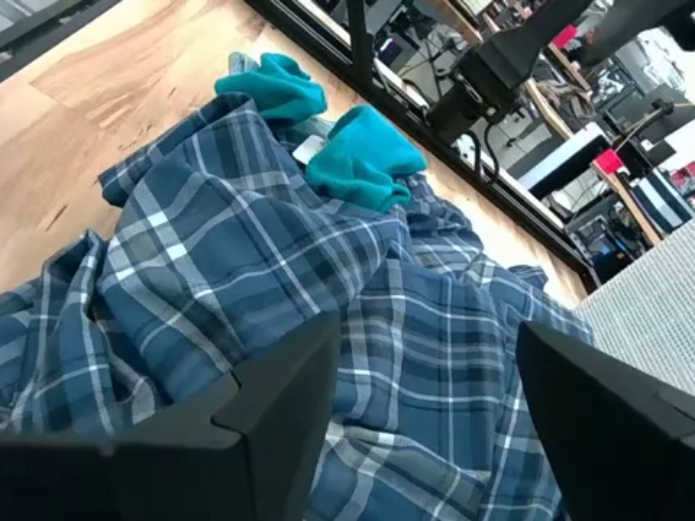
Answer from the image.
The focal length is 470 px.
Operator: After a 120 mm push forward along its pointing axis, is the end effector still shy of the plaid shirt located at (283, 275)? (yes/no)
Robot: No
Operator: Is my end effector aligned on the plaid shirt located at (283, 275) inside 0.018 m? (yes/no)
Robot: No
